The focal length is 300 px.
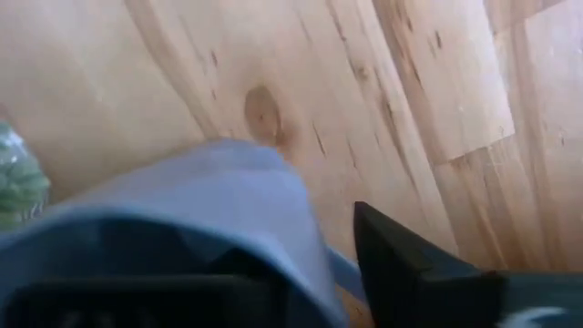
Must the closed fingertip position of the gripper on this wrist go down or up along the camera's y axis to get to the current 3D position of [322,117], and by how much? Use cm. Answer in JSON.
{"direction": "up", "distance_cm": 4.1}

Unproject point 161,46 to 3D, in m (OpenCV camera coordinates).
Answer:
(-0.062, -0.054, 0.134)

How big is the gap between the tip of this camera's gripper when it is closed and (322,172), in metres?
0.04

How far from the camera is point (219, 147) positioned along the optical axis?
14.4 cm

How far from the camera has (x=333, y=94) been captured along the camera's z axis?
0.460 ft

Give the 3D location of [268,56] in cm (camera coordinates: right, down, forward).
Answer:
(-1.3, -4.9, 13.5)

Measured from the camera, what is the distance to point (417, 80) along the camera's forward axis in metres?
0.14

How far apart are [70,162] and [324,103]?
0.434 feet

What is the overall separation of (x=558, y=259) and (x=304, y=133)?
162 millimetres

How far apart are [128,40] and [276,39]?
0.220ft

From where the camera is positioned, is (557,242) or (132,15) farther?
(557,242)

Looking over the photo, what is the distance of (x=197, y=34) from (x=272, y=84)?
40mm

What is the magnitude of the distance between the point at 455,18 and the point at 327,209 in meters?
0.11

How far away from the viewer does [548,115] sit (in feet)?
0.47

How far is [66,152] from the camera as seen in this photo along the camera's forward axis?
14.8cm

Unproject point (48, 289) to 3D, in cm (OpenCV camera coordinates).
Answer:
(-2.9, 1.5, 3.5)

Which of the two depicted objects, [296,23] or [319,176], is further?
[319,176]

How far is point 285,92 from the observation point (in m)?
0.14

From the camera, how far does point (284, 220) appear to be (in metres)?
0.09

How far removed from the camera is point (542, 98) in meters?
0.14

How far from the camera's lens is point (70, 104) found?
141 millimetres

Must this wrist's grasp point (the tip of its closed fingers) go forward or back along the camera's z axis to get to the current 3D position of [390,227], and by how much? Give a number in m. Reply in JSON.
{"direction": "back", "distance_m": 0.027}

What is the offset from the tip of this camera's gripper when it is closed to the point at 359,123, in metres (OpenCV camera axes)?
(0.020, -0.038, 0.035)

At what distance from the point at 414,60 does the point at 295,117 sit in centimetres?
6.1
